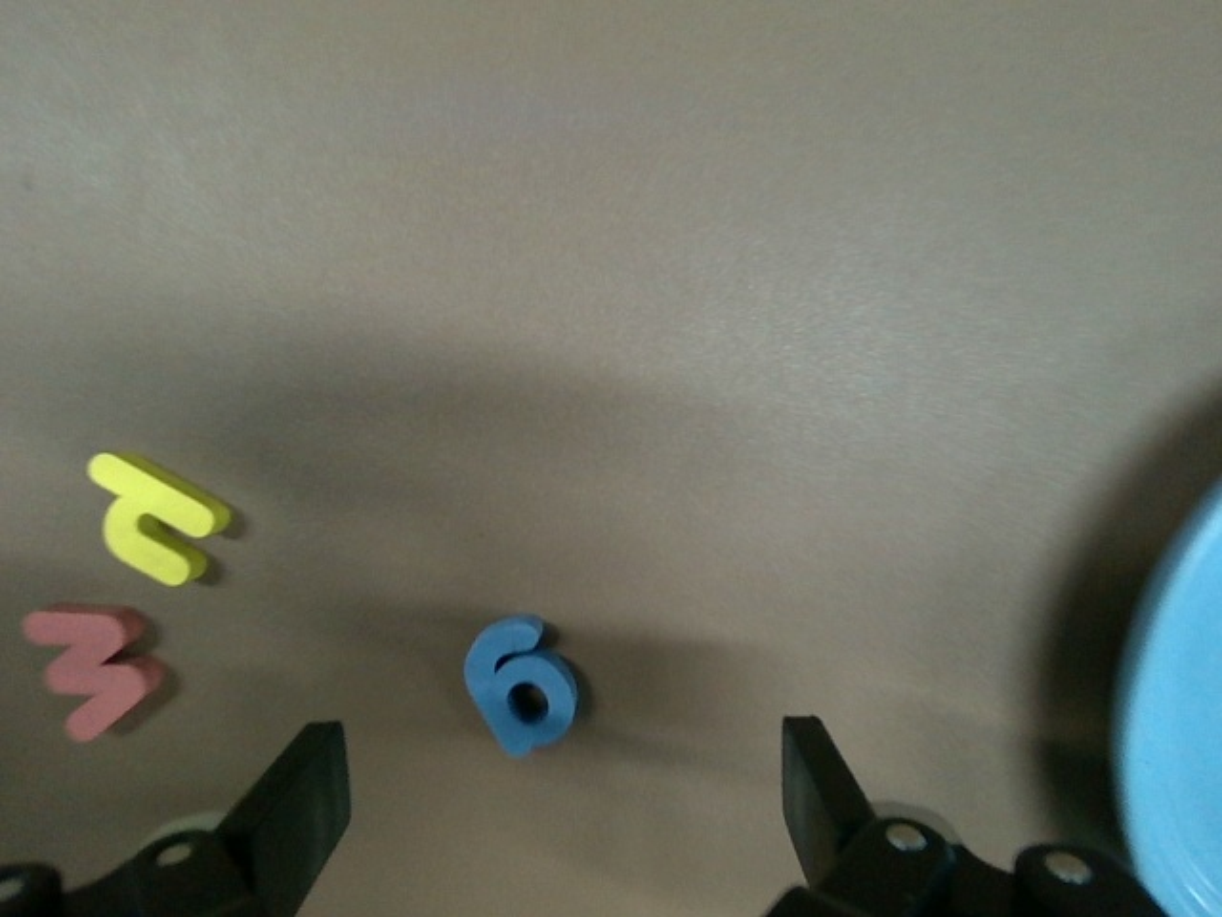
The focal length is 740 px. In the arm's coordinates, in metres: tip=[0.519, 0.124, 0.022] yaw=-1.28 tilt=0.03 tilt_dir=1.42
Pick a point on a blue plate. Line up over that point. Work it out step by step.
Blue plate: pixel (1169, 705)
Spot straight below the gripper: (573, 689)
Error right in the image ≈ 0.148 m
Error up in the image ≈ -0.004 m
Image right, in the arm's axes = (cos(yaw), sin(yaw)) = (cos(-1.28), sin(-1.28)) = (0.287, -0.958)
Image up, in the arm's axes = (-sin(yaw), cos(yaw)) = (0.958, 0.287)
Move = error right × image right + error up × image up = 0.148 × (0.287, -0.958) + (-0.004) × (0.958, 0.287) = (0.039, -0.143) m
Target = tip + move = (0.519, 0.124) + (0.039, -0.143) = (0.558, -0.019) m
Distance to move = √(0.039² + (-0.143)²) = 0.148 m
Lined up to begin with (within 0.02 m)? 0.148 ≥ 0.02, so no
